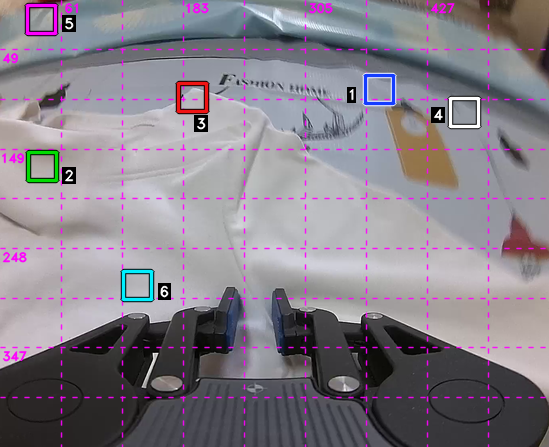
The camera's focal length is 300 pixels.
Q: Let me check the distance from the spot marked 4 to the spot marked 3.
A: Around 0.342 m
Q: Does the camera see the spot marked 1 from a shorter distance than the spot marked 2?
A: No
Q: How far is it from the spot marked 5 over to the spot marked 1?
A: Around 0.804 m
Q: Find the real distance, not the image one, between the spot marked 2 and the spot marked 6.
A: Around 0.120 m
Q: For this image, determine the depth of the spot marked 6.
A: Around 0.140 m
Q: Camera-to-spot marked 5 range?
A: Around 0.447 m
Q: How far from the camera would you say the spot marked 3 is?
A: Around 0.227 m
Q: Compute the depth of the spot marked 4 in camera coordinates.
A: Around 0.325 m
